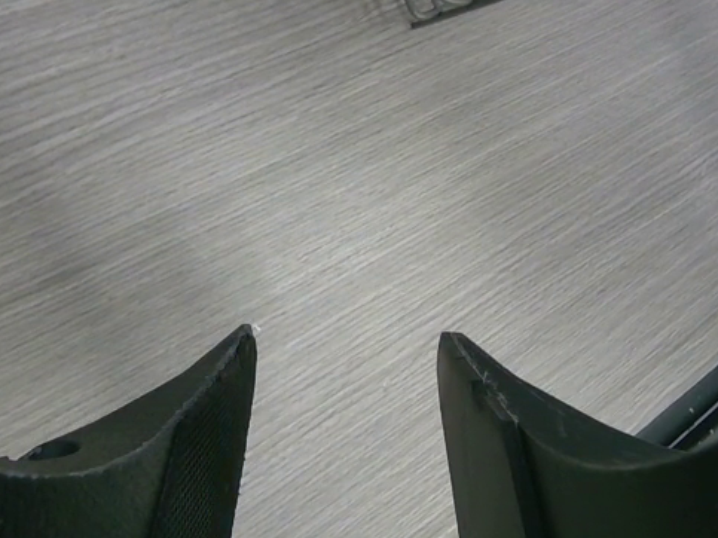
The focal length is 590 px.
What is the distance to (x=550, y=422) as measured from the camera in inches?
3.44

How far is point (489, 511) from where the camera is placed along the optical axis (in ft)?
0.313

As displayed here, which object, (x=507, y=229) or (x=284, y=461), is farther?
(x=507, y=229)

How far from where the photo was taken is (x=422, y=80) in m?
0.284

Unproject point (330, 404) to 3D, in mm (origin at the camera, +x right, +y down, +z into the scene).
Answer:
(-13, 63, 269)

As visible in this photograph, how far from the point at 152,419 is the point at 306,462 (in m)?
0.188

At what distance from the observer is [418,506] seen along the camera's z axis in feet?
0.952

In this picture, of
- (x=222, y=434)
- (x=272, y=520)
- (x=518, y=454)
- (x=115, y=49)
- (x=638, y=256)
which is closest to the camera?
(x=518, y=454)

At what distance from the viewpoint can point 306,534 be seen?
26.6 cm

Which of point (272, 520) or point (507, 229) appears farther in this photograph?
point (507, 229)

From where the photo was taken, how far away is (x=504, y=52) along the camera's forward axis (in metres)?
0.304

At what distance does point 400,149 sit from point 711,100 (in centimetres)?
23.4

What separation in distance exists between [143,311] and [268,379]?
6.1 centimetres

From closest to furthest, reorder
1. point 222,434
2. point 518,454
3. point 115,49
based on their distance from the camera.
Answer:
point 518,454 → point 222,434 → point 115,49

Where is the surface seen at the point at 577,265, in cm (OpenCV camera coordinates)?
(12.4, -0.2, 33.0)

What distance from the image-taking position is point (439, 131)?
0.289 m

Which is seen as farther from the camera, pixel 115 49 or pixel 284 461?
pixel 284 461

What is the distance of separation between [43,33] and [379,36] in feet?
0.463

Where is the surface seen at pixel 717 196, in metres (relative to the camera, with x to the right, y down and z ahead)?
(0.236, -0.047, 0.378)

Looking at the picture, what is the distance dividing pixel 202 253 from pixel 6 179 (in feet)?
0.248

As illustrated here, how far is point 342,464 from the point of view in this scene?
272mm

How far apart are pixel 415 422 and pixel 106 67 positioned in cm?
20.8

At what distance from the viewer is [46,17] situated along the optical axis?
0.216m
